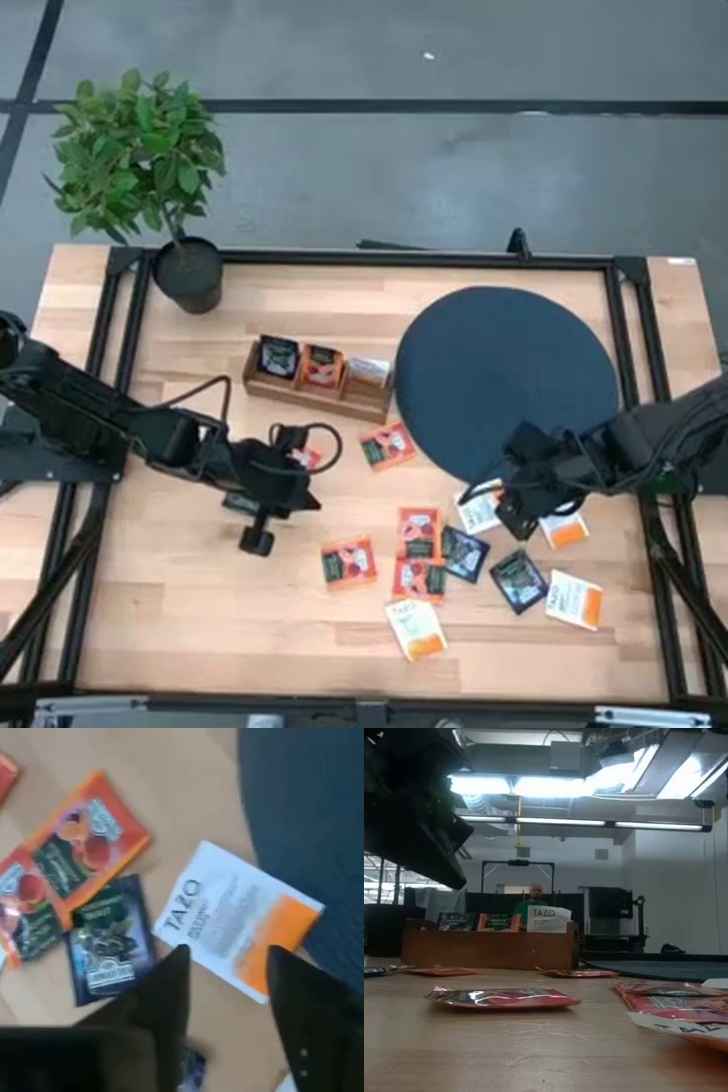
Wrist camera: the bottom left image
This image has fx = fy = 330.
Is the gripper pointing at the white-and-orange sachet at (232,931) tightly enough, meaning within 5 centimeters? yes
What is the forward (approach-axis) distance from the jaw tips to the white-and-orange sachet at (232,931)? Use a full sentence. Moving straight along its axis, the tool tip reaches the level of the white-and-orange sachet at (232,931) after 8.1 centimeters.
